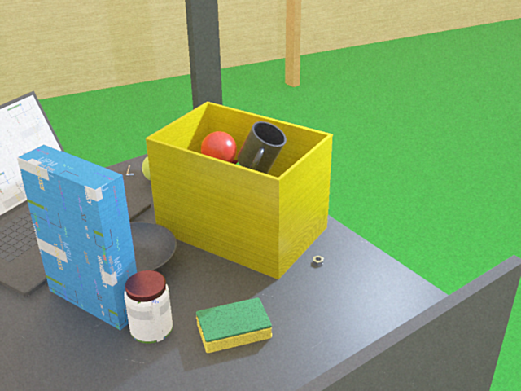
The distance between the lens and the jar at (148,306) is 1.00 metres.
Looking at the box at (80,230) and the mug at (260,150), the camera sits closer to the box.
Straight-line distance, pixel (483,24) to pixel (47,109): 3.05 metres.
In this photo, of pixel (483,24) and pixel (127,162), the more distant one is pixel (483,24).
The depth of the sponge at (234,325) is 1.04 metres.
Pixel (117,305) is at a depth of 1.05 metres.
